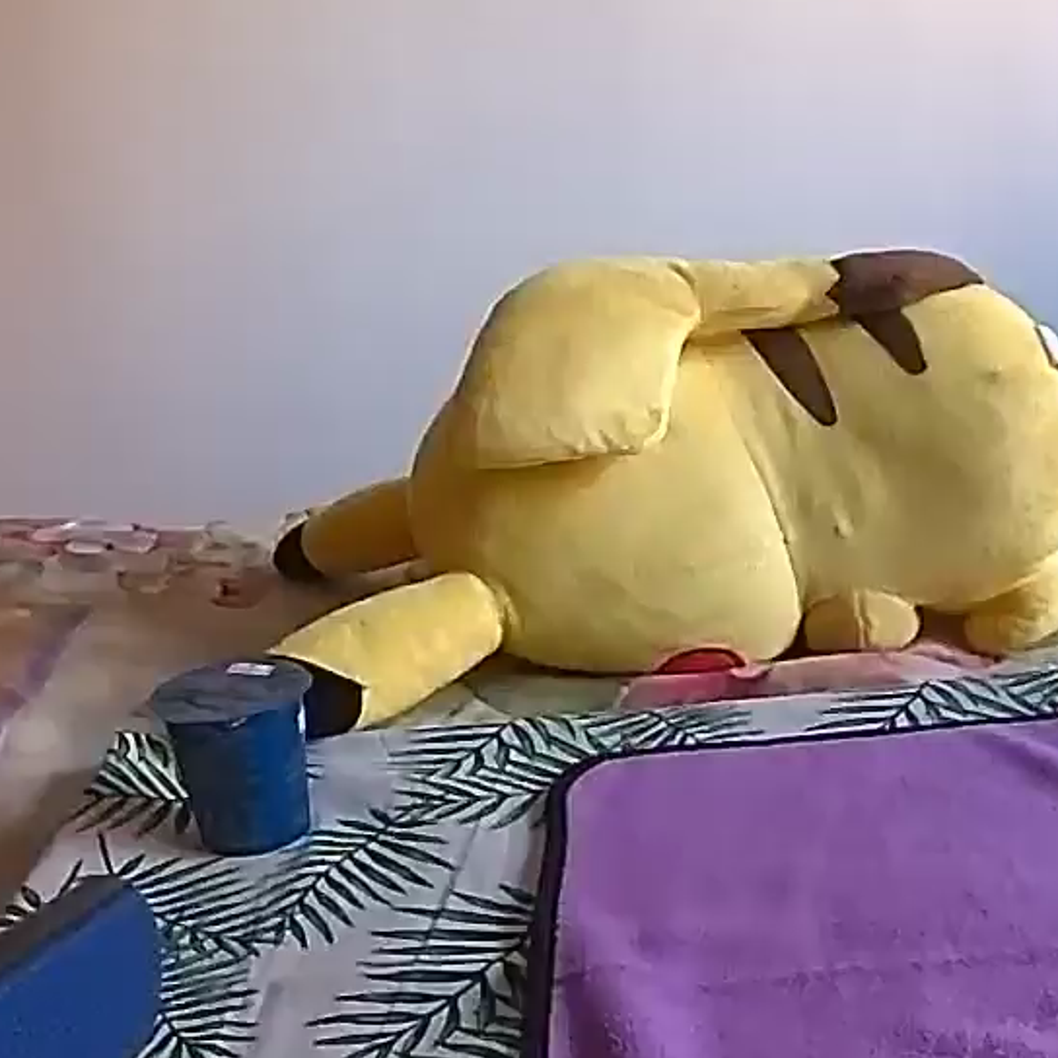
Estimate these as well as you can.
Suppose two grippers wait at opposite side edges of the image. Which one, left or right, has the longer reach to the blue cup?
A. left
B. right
B
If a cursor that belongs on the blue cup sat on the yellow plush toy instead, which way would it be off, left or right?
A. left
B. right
B
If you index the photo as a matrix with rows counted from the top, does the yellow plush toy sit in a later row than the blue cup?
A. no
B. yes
A
